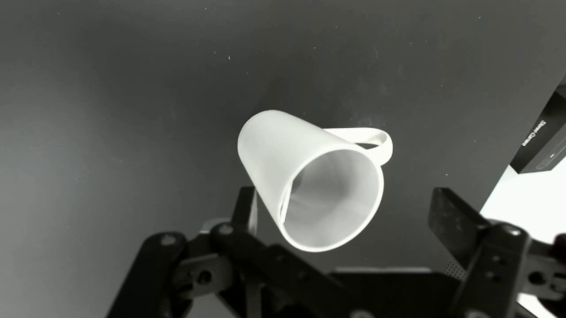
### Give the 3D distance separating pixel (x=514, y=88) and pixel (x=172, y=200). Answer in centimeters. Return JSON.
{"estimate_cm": 47.5}

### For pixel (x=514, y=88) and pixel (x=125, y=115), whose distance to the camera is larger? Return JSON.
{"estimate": "pixel (x=514, y=88)"}

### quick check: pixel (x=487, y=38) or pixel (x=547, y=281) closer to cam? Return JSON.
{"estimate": "pixel (x=547, y=281)"}

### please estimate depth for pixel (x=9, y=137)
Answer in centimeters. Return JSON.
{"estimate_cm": 24.9}

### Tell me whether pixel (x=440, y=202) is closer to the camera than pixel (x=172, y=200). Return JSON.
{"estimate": true}

